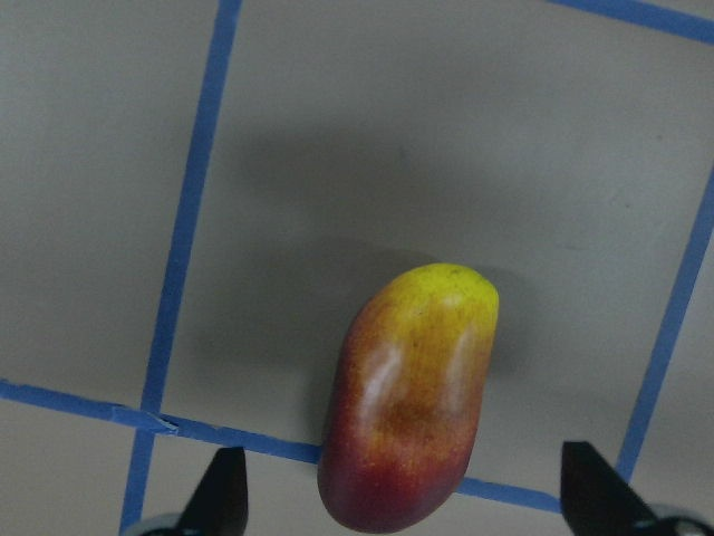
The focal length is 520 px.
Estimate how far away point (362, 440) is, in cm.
18.7
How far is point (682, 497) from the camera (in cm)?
23.9
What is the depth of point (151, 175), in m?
0.22
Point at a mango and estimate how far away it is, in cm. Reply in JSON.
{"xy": [415, 356], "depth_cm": 18.2}
